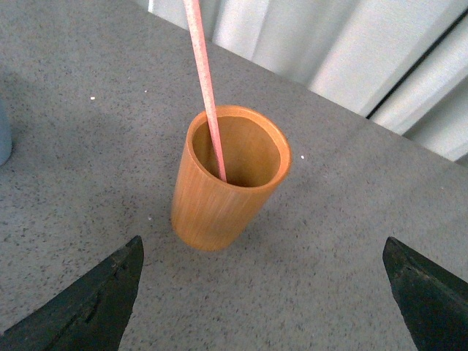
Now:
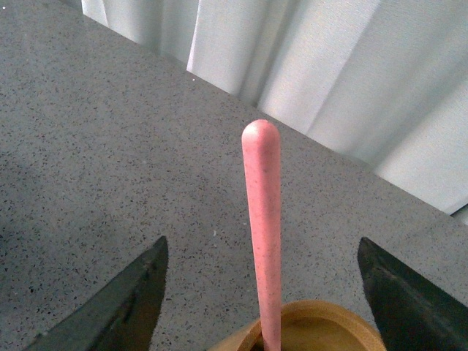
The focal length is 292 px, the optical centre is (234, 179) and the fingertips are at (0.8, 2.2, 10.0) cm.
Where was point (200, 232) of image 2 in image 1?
[172, 124]
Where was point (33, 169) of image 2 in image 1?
[37, 84]
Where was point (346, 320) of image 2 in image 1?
[257, 117]
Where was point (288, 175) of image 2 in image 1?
[237, 89]
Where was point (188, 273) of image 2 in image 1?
[166, 148]
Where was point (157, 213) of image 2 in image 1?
[139, 113]
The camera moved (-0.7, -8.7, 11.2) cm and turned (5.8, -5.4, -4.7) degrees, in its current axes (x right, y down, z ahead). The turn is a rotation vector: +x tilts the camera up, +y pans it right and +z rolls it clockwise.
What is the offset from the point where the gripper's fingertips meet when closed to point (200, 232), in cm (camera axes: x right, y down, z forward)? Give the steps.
In image 1: (172, 124)
Lens distortion: small
Corrected for the turn = (172, 124) rotated by (-5.8, 5.4, 4.7) degrees = (204, 151)
Disparity in y = 151 - 232 = -81 px
Pixels from centre = 151 - 179 = -28 px
Depth = (focal length · move down - pixels from centre · move ahead) / disparity = (292 · (-8.7) - (-28) · 11.2) / (-81) = (-2540.4 - (-313.6)) / (-81) = -2226.8 / (-81) = 27.5 cm
Right of the camera = (x - centre x) · depth / focal length = (200 - 234) · 27.5 / 292 = -3.2 cm
Down from the camera = (y - centre y) · depth / focal length = (232 - 179) · 27.5 / 292 = 5.0 cm
Offset = (right, down, depth) - fingertips = (-3.2, 5.0, 27.5) - (0.8, 2.2, 10.0) = (-4.0, 2.8, 17.5) cm
Is that point where the fingertips would close? no
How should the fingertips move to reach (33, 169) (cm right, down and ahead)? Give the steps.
In image 1: (37, 84)
Lens distortion: small
Corrected for the turn = (37, 84) rotated by (-5.8, 5.4, 4.7) degrees = (86, 107)
Disparity in y = 107 - 169 = -62 px
Pixels from centre = 107 - 179 = -72 px
Depth = (focal length · move down - pixels from centre · move ahead) / disparity = (292 · (-8.7) - (-72) · 11.2) / (-62) = (-2540.4 - (-806.4)) / (-62) = -1734 / (-62) = 28.0 cm
Right of the camera ≈ -19.6 cm
Down from the camera ≈ -1.0 cm
Offset = (right, down, depth) - fingertips = (-19.6, -1.0, 28.0) - (0.8, 2.2, 10.0) = (-20.4, -3.2, 18.0) cm
Is that point where the fingertips would close? no
